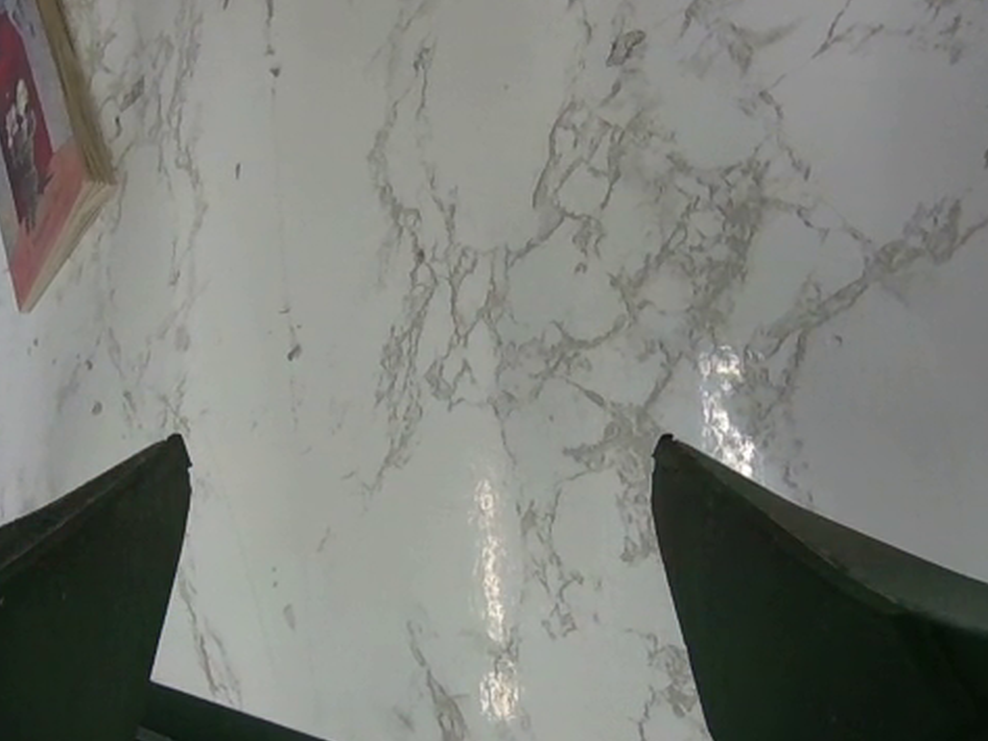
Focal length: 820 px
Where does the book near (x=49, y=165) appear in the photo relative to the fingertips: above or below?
In the photo, the book near (x=49, y=165) is above the fingertips.
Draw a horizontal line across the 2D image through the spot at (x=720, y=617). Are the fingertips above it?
Yes.
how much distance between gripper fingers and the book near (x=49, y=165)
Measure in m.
Looks like 0.393 metres.
